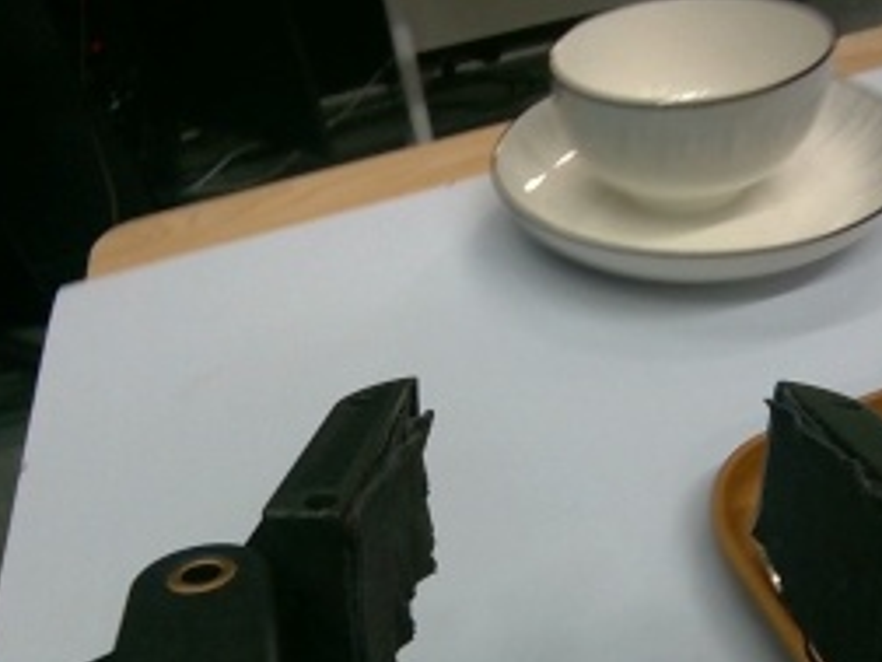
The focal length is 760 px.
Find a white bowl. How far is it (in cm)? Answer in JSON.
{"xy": [691, 75], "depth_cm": 35.5}
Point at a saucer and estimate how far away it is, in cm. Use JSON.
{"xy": [806, 215], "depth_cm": 32.8}
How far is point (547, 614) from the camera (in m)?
0.215
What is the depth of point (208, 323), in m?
0.335
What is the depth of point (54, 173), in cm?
122.6
